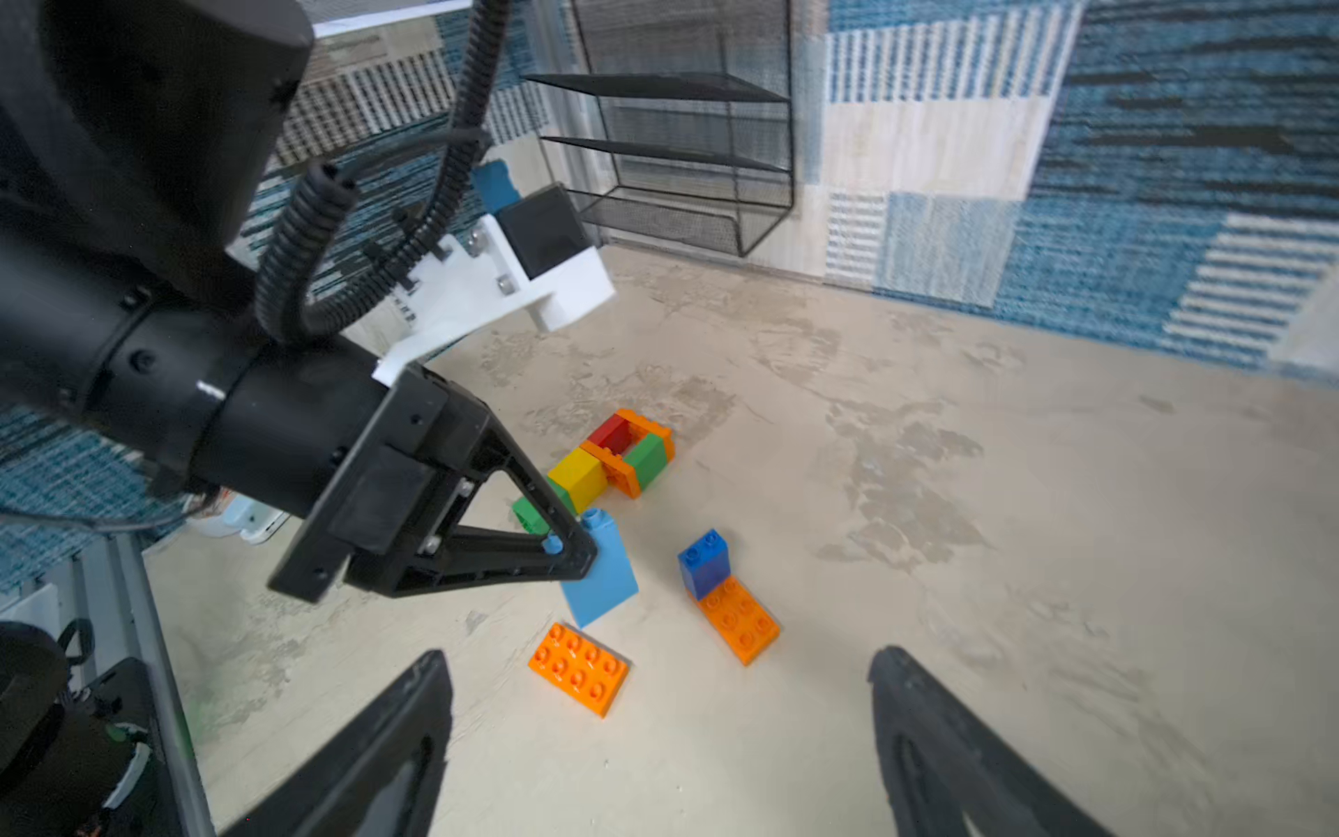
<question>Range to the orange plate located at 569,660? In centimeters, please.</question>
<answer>32.4 centimeters</answer>
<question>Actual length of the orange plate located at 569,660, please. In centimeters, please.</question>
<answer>6.5 centimeters</answer>
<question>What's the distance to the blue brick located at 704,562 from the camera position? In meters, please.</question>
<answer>0.316 meters</answer>
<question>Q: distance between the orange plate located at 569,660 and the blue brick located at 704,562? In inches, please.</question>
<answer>4.5 inches</answer>
